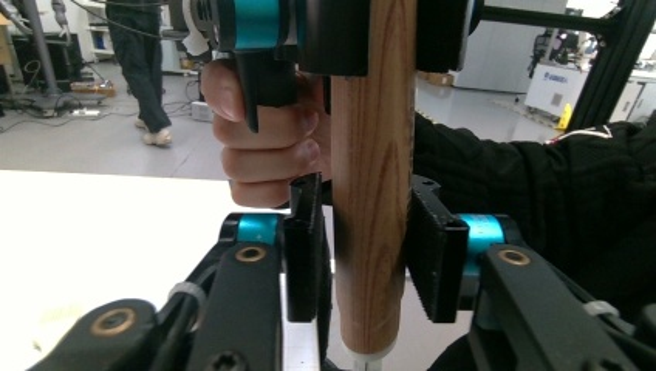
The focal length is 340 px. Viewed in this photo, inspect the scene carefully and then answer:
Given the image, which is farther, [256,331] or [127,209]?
[127,209]

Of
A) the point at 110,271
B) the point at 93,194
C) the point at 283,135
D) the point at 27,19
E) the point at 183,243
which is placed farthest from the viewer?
the point at 27,19

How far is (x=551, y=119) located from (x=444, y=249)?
4.388 m

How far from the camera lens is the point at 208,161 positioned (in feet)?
7.248

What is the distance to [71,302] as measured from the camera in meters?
0.328

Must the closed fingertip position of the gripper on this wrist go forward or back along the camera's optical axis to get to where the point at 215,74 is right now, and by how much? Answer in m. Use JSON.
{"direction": "forward", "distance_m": 0.023}

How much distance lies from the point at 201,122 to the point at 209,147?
61.8 centimetres

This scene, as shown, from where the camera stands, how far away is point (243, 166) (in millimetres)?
159

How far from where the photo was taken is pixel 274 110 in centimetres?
15.5

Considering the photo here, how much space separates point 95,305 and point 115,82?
4558 mm

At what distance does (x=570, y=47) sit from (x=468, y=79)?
1.241 meters

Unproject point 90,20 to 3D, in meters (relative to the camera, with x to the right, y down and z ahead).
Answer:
(-3.197, -2.209, 4.478)

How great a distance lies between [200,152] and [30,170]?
93.1 cm

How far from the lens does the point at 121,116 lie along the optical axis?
2.903 meters

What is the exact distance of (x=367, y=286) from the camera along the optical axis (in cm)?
9.1

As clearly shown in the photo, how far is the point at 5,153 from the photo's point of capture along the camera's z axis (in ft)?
6.703

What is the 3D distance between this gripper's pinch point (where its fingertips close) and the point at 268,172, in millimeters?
63

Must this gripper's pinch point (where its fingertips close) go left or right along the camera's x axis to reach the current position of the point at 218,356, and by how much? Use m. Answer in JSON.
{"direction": "left", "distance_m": 0.025}

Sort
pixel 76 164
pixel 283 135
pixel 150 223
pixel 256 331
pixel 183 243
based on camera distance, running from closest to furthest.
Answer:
pixel 256 331 → pixel 283 135 → pixel 183 243 → pixel 150 223 → pixel 76 164

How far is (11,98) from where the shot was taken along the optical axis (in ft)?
9.230

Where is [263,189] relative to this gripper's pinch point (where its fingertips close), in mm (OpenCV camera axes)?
(-41, -5, 53)

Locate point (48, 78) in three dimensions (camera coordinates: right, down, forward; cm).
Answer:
(-244.4, -93.6, 291.3)

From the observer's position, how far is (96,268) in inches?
14.68

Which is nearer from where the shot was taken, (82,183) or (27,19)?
(82,183)

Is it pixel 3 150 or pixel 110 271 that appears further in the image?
pixel 3 150

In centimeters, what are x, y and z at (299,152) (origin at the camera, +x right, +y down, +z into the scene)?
(-1.4, -1.6, 16.8)
